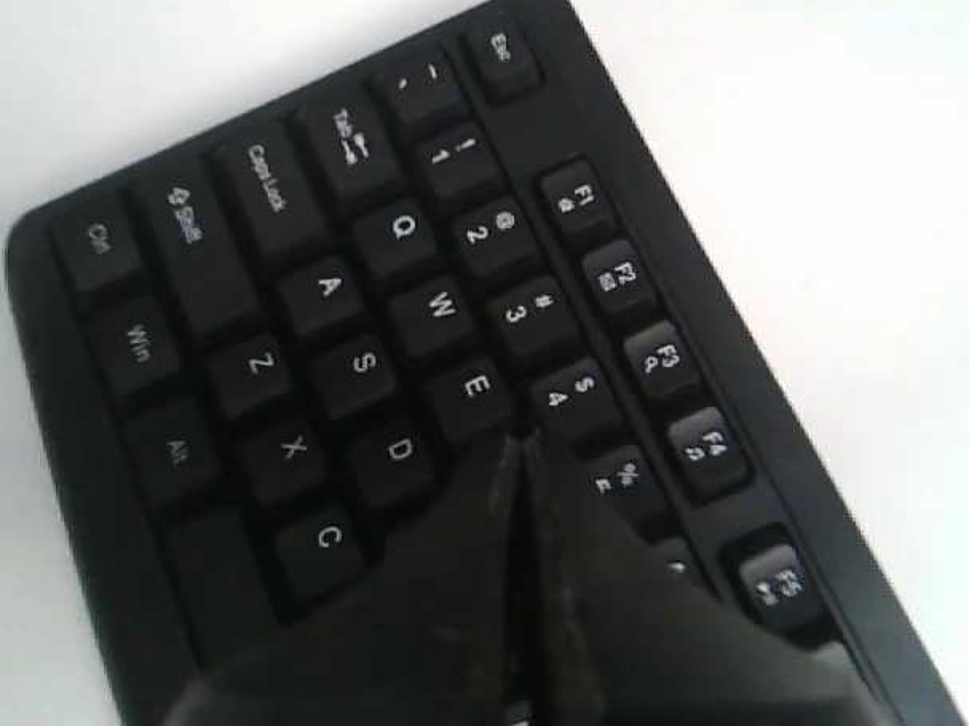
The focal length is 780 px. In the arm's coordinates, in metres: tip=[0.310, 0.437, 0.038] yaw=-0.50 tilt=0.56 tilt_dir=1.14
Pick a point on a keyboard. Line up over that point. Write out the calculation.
Keyboard: at (431, 251)
Going straight down, the gripper lands at: (520, 521)
Error right in the picture ≈ -0.019 m
Error up in the picture ≈ 0.053 m
Picture right, in the arm's axes = (cos(yaw), sin(yaw)) = (cos(-0.50), sin(-0.50)) = (0.878, -0.479)
Picture up, in the arm's axes = (-sin(yaw), cos(yaw)) = (0.479, 0.878)
Move = error right × picture right + error up × picture up = -0.019 × (0.878, -0.479) + 0.053 × (0.479, 0.878) = (0.009, 0.056) m
New position = tip + move = (0.310, 0.437) + (0.009, 0.056) = (0.319, 0.493) m
Length of the move = √(0.009² + 0.056²) = 0.057 m
Already lined up (within 0.02 m)? 0.057 ≥ 0.02, so no
